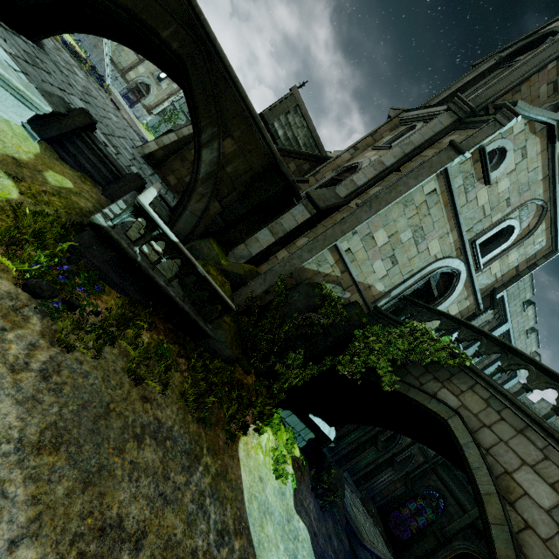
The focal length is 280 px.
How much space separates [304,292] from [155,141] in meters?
12.7

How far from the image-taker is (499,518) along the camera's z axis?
5.39 m

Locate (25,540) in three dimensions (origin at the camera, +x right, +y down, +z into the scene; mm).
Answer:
(-2736, 2811, 3014)

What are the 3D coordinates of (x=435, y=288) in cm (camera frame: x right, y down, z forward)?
(655, 39, 1173)

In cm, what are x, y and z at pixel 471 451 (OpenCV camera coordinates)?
(435, 390, 635)

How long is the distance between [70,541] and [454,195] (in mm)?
12540

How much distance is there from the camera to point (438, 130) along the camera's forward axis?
1124 centimetres

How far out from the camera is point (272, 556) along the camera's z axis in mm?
6336

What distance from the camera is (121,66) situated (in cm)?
3244

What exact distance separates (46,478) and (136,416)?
1.66 metres

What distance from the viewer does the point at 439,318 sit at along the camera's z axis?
377 inches

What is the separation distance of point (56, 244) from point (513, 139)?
47.3ft

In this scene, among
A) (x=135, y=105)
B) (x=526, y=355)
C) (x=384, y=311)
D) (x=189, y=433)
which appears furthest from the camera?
(x=135, y=105)

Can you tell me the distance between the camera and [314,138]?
1961cm

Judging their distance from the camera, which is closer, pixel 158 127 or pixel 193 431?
pixel 193 431

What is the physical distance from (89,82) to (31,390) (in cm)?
1787

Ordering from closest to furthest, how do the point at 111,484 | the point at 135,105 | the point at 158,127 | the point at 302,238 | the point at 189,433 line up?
the point at 111,484
the point at 189,433
the point at 302,238
the point at 135,105
the point at 158,127

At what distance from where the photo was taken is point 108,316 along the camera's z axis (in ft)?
18.9

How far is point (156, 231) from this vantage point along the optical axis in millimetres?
6531

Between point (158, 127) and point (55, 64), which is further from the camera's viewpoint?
point (158, 127)

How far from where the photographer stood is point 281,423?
10.7m

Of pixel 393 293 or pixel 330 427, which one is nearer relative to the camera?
pixel 393 293

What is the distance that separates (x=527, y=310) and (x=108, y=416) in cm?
2335
